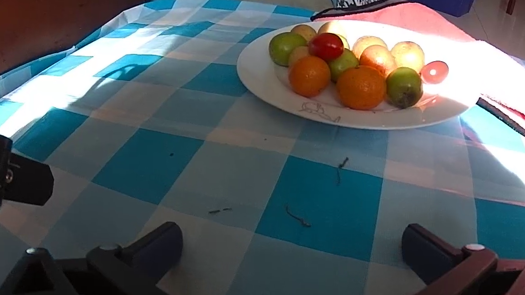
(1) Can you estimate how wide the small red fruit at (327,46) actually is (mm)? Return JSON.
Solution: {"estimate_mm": 25}
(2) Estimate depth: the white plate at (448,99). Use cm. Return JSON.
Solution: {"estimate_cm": 22.7}
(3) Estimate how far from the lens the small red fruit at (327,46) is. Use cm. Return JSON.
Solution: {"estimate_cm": 23.4}
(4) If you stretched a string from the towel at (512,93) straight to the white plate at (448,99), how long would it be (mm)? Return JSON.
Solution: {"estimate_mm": 66}
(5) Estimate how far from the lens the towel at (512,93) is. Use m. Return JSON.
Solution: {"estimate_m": 0.232}
